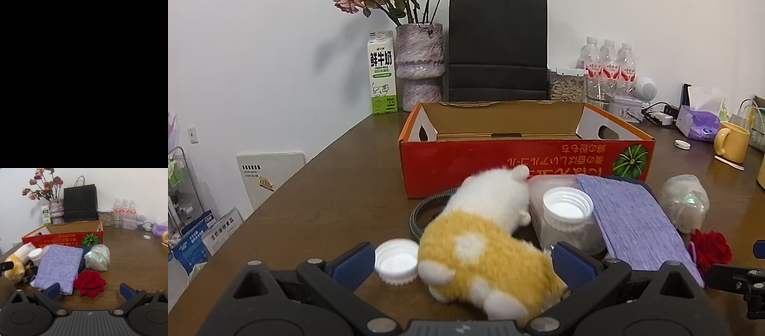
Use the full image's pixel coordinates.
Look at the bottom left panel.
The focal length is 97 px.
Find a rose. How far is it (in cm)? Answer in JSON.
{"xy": [89, 282], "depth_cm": 16.9}
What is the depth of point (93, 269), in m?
0.24
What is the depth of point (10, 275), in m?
0.17
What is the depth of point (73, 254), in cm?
24.3
